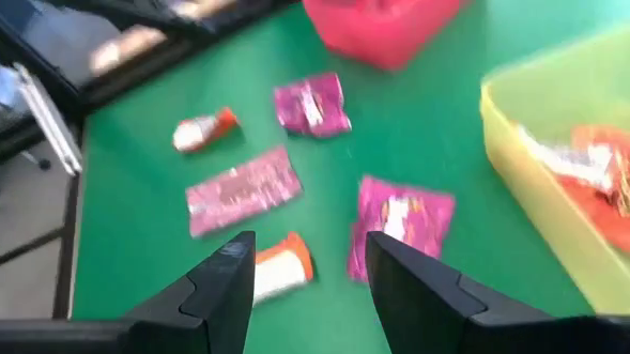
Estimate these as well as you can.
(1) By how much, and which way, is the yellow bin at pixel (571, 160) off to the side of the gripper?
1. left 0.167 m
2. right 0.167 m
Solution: 2
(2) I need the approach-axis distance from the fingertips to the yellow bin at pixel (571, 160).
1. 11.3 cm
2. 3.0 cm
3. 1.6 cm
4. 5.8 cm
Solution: 1
